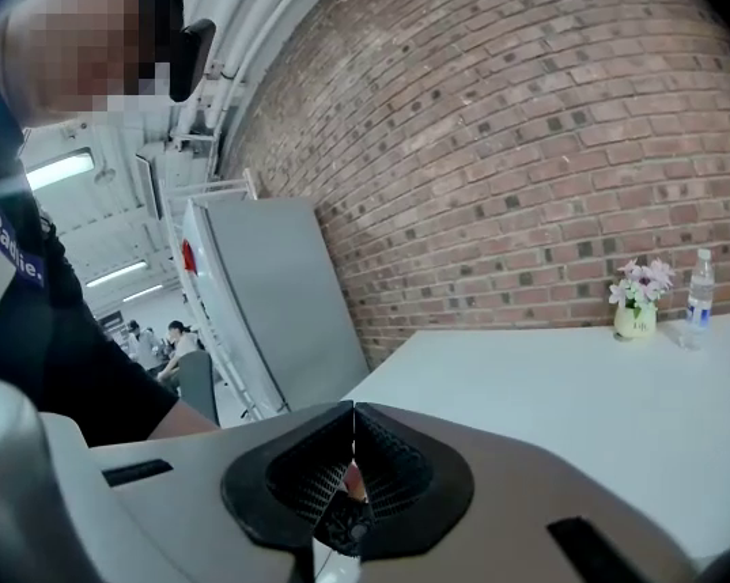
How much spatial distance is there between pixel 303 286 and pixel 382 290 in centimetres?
35.8

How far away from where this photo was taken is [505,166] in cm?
49.7

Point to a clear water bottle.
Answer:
(699,291)

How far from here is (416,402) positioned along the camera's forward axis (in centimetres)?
47.8

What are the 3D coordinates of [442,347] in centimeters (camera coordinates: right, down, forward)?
(27.6, 19.6, 69.7)

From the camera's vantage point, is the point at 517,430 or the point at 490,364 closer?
the point at 517,430

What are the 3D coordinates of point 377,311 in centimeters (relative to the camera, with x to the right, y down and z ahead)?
(6.1, 10.1, 101.7)

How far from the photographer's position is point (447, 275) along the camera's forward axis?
2.402 feet

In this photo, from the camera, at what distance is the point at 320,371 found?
2.916 feet

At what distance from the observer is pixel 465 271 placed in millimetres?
685

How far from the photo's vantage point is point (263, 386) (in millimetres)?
713

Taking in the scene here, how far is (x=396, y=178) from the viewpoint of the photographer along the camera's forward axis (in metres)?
0.727

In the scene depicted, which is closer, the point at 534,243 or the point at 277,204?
the point at 534,243

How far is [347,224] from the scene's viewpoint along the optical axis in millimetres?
957

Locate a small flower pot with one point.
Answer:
[635,311]

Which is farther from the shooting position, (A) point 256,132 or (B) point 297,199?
(A) point 256,132

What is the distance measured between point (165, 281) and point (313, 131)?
14.286ft

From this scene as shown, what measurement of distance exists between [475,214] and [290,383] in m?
0.930

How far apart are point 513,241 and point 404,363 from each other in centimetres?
52.8

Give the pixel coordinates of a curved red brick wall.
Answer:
[530, 128]
